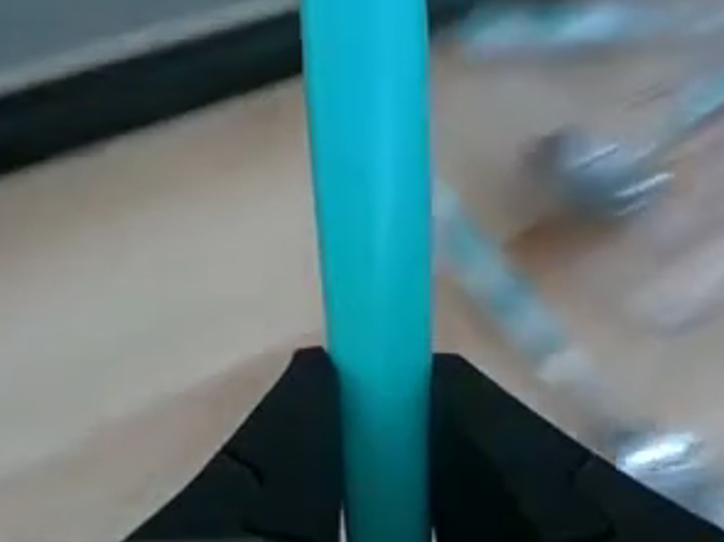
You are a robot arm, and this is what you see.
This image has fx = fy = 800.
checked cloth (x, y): Not found.
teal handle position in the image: (362,148)
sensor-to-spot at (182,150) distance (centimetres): 26
